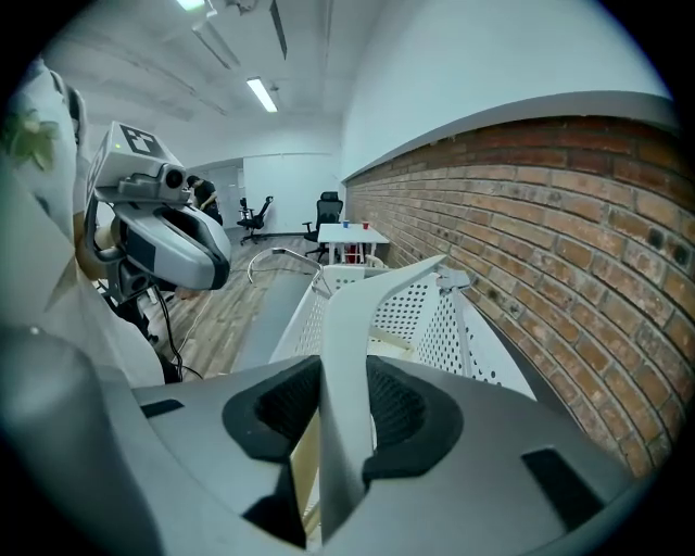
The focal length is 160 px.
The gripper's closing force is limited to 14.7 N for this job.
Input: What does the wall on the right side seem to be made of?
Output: Brick
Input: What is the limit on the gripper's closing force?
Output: 14.7 N
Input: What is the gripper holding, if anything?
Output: A pale, curved, flat piece, possibly a handle
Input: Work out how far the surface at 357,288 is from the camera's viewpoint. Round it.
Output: Close to 14 centimeters.
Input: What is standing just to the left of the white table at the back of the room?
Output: A black office chair
